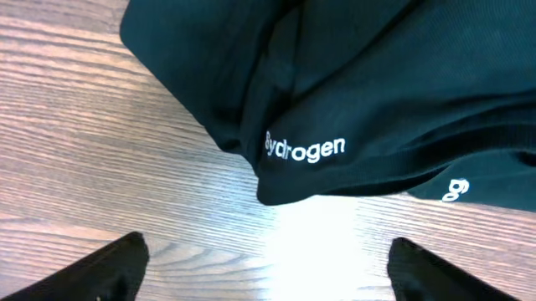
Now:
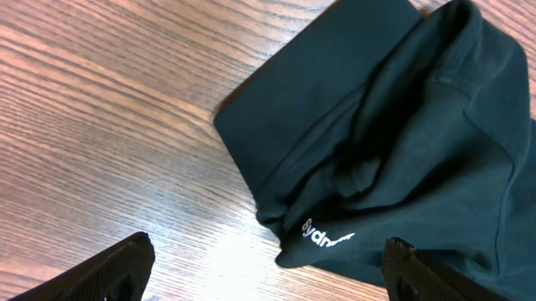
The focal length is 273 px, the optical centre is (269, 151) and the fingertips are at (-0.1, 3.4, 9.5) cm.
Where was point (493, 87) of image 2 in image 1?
out of view
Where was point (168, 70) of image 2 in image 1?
[85, 2]
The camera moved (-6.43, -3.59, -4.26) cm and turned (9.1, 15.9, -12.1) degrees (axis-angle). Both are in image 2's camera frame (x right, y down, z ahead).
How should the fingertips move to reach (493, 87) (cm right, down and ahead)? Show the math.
Same point in image 1: out of view, so can't triangulate
Depth ≈ 19.3 cm
Right of the camera ≈ 16.1 cm
Down from the camera ≈ -4.6 cm
From the fingertips = (right, down, depth) - fingertips = (16.1, -4.6, 19.3) - (-0.1, 3.4, 9.5) = (16.2, -8.0, 9.8) cm
Is that point where the fingertips would close? no
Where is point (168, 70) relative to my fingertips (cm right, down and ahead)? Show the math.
Same point in image 1: (85, 2)
Lens distortion: small
Corrected for the turn = (85, 2) rotated by (-9.1, -15.9, 12.1) degrees = (14, -21)
Disparity in x = 14 - 168 = -154 px
Pixels from centre = 14 - 269 = -255 px
Depth = (focal length * move right - pixels from centre * move ahead) / disparity = (273 * (-6.43) - (-255) * (-4.26)) / (-154) = (-1755.39 - 1086.3) / (-154) = -2841.69 / (-154) = 18.5 cm
Right of the camera = (x - centre x) * depth / focal length = (168 - 269) * 18.5 / 273 = -6.8 cm
Down from the camera = (y - centre y) * depth / focal length = (70 - 151) * 18.5 / 273 = -5.5 cm
From the fingertips = (right, down, depth) - fingertips = (-6.8, -5.5, 18.5) - (-0.1, 3.4, 9.5) = (-6.7, -8.9, 9.0) cm
Is that point where the fingertips would close? no
